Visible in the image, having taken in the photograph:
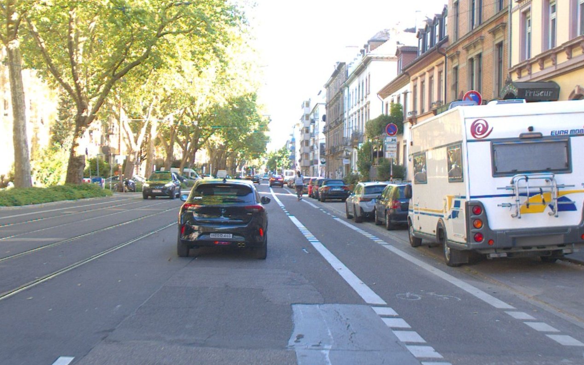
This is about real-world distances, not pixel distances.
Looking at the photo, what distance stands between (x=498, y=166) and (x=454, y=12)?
95.3 feet

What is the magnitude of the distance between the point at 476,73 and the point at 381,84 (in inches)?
1346

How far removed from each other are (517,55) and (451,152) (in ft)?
57.7

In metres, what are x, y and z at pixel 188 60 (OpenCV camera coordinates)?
(-6.80, -7.68, 48.92)

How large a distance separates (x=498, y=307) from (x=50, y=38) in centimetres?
5048

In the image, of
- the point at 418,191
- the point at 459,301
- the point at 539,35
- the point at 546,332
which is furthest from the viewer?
the point at 539,35

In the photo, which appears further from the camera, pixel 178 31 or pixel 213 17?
pixel 178 31

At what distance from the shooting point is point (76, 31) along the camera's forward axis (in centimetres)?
4842

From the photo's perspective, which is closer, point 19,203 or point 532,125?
point 532,125

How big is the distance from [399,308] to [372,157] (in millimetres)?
51559

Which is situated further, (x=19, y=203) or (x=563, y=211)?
(x=19, y=203)

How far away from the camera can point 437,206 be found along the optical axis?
14.9m

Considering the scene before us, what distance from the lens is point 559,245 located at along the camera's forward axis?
13.2 m

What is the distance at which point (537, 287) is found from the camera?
11163mm

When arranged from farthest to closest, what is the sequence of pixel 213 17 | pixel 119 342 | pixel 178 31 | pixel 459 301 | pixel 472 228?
1. pixel 178 31
2. pixel 213 17
3. pixel 472 228
4. pixel 459 301
5. pixel 119 342

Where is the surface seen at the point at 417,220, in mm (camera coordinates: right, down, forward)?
(2861, 821, 17034)

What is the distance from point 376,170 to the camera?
186ft

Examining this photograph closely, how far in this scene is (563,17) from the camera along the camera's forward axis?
2492 cm

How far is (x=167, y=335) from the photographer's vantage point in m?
7.27

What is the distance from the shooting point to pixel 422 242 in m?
18.2

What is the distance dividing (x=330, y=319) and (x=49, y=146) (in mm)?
62456

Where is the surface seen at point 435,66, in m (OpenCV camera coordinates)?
(8.41, -6.46, 43.67)

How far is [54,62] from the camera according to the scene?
5718cm
